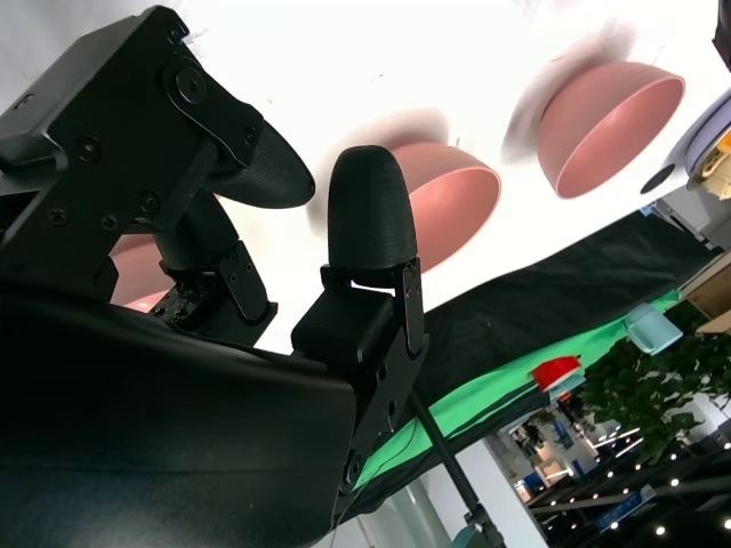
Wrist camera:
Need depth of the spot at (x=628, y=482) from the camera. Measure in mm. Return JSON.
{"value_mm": 4749}
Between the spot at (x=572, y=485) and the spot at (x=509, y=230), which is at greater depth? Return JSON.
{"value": "spot at (x=572, y=485)"}
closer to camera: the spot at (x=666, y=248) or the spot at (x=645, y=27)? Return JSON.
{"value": "spot at (x=645, y=27)"}
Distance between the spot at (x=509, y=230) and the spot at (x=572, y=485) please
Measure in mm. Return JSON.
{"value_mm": 5414}
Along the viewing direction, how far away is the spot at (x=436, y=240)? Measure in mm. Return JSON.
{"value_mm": 395}
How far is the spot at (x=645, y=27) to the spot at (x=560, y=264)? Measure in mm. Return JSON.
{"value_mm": 636}
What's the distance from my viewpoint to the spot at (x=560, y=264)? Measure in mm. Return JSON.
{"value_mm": 956}
